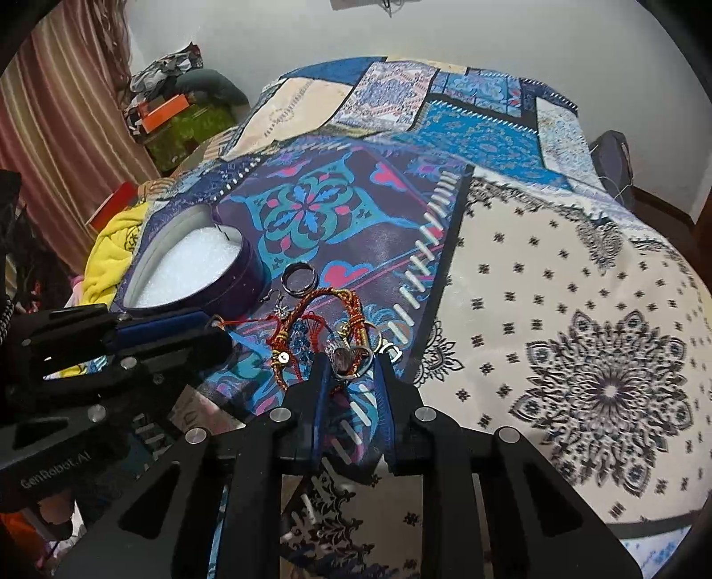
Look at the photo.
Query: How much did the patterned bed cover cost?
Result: I can't tell from the photo what the bed cover cost.
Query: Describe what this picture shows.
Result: A black two-fingered gripper is over a bed with a patchwork-patterned cover, by a tangle of bracelets and rings and a round container with something white inside, with a striped curtain and a pile of belongings in the background.
Query: Using depth, how far is the tin located at x=249, y=267 from the bedspread located at x=579, y=334?
Result: roughly 19.5 centimetres
Query: Can you see whether the tin located at x=249, y=267 or the spot at pixel x=184, y=213 is farther from the camera?
Result: the spot at pixel x=184, y=213
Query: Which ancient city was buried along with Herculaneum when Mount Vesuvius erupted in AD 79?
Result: Pompeii was buried along with Herculaneum in that eruption.
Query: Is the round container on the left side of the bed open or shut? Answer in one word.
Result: Open
Query: What's the camera's distance to the bedspread located at x=579, y=334?
Result: roughly 11.1 centimetres
Query: How far away from the viewer does the spot at pixel x=448, y=520 sit?
Result: roughly 4.1 centimetres
